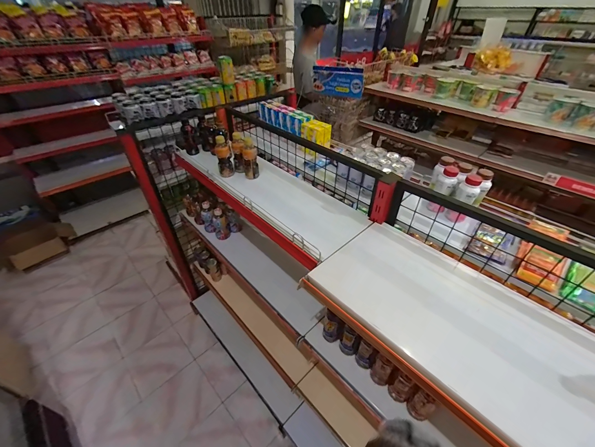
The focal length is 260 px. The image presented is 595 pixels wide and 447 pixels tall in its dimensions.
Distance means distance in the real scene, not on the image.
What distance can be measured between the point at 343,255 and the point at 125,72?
2422 millimetres

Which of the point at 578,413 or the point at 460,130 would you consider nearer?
the point at 578,413

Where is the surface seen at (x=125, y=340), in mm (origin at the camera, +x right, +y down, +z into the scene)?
(-1054, 719, 1585)

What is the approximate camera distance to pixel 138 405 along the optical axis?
1.31m

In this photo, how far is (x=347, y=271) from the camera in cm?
66.9

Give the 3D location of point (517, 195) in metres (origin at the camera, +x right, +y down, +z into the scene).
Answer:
(1.428, -0.184, 1.681)

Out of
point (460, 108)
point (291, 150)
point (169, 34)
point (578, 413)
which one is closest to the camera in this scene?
point (578, 413)

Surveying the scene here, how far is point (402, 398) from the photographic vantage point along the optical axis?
658mm

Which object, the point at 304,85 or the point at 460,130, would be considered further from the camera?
the point at 304,85

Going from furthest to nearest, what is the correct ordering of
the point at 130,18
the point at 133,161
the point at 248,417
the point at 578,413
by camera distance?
the point at 130,18
the point at 248,417
the point at 133,161
the point at 578,413

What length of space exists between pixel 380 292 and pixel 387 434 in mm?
369

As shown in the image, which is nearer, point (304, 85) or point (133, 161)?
point (133, 161)

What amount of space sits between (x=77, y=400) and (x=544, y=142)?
2991 millimetres

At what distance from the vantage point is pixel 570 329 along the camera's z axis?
51.3 centimetres

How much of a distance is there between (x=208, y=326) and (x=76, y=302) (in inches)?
37.16

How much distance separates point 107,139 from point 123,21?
0.89 m

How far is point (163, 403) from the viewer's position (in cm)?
132.3

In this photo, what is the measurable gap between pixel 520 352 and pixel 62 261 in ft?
8.59

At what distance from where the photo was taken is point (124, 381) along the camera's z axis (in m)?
1.40

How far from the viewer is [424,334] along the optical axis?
610 mm

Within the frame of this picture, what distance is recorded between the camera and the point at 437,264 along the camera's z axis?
0.68 metres

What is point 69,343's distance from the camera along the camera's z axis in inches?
62.60

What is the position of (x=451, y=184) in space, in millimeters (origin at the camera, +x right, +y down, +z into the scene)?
(442, -112, 744)
